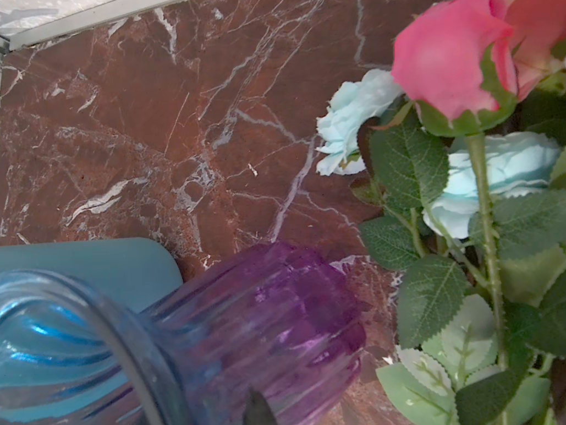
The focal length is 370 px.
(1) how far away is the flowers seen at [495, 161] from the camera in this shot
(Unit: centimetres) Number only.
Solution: 20.4
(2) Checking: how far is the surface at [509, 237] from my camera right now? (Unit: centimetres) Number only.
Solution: 20.6
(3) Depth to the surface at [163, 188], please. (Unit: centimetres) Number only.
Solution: 33.8
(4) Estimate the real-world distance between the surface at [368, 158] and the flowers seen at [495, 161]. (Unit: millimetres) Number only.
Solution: 56
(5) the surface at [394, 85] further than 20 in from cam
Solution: No
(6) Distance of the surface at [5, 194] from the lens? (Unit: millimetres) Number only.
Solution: 420
